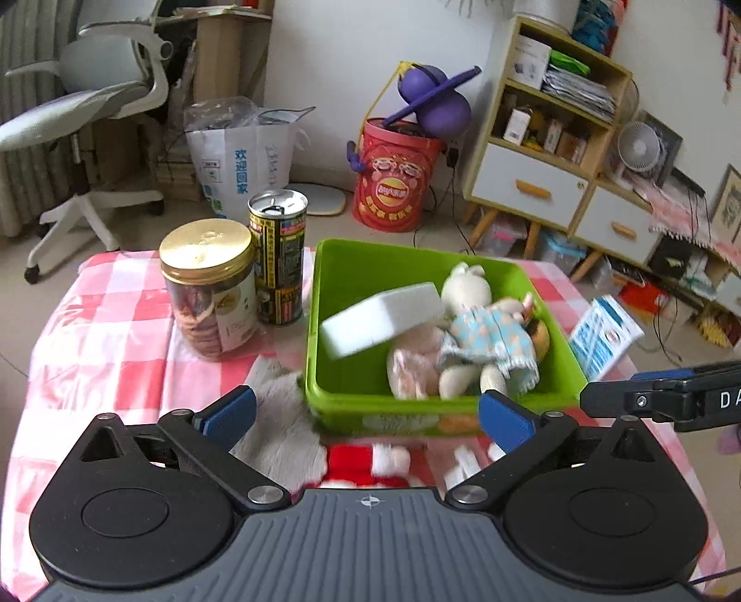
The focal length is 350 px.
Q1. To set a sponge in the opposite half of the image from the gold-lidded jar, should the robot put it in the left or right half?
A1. right

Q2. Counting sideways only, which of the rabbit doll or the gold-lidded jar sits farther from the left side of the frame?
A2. the rabbit doll

